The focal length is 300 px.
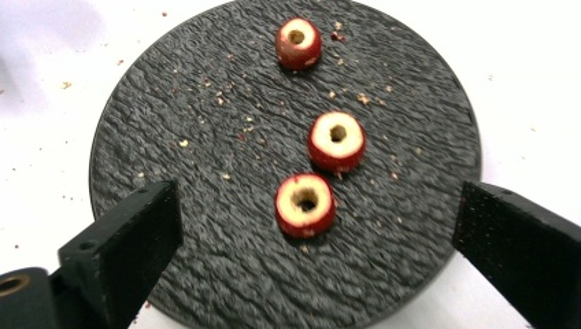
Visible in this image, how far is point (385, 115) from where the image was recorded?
17.2 cm

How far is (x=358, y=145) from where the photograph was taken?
14.9 cm

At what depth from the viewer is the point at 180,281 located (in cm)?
13.8

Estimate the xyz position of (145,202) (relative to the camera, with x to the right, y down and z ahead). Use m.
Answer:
(-0.036, 0.010, 0.074)

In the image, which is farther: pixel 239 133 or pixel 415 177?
pixel 239 133

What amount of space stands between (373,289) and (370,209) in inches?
1.55

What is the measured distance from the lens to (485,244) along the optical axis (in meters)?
0.080

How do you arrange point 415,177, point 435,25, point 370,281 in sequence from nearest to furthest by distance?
point 370,281 < point 415,177 < point 435,25

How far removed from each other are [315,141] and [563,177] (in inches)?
5.53

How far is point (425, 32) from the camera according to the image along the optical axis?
0.690ft

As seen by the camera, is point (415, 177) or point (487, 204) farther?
point (415, 177)

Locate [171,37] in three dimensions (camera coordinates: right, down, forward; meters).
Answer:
(-0.078, -0.084, 0.196)

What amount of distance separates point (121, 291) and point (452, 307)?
147 millimetres

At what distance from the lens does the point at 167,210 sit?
81mm

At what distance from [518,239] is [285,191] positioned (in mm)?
91

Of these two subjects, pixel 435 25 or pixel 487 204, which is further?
pixel 435 25

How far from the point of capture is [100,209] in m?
0.152

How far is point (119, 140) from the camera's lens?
171 millimetres

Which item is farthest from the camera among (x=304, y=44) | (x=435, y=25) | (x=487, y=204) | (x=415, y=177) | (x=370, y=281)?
(x=435, y=25)

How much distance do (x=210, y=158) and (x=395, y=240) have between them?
10.9cm

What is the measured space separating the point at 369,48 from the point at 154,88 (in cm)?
13.8

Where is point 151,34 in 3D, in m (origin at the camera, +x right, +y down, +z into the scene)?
(-0.107, -0.100, 0.230)

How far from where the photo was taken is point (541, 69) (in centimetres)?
19.1
